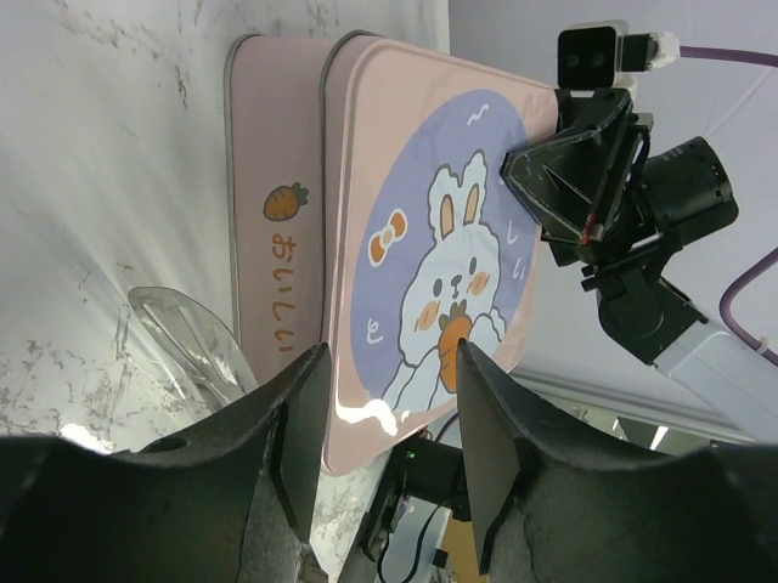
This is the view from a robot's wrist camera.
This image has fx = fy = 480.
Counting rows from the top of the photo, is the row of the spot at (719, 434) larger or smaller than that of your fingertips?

larger

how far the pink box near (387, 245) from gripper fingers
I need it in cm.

5.4

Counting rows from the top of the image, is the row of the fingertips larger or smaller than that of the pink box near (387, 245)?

larger

